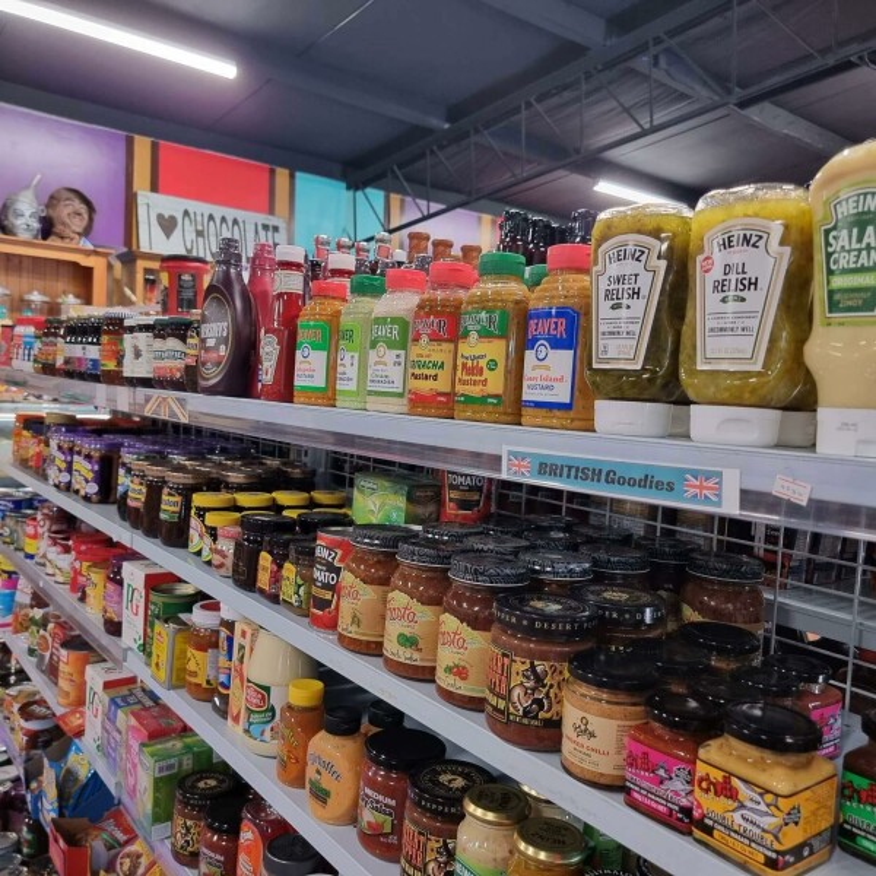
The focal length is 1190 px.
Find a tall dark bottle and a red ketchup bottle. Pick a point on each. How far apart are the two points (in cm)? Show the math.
Tall dark bottle: pixel (227, 327), depth ≈ 148.4 cm
Red ketchup bottle: pixel (282, 327), depth ≈ 139.7 cm
Difference across the image ≈ 8.1 cm
Depth difference = 148.4 - 139.7 = 8.7 cm
Straight-line distance = sqrt(difference across the image^2 + depth difference^2) = sqrt(8.1^2 + 8.7^2) = 11.9 cm
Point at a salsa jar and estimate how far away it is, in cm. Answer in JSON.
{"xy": [472, 624], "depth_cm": 105.4}
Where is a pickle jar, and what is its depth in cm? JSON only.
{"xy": [746, 311], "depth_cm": 85.5}
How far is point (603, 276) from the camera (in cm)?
94.4
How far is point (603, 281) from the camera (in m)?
0.944
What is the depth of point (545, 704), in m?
0.979
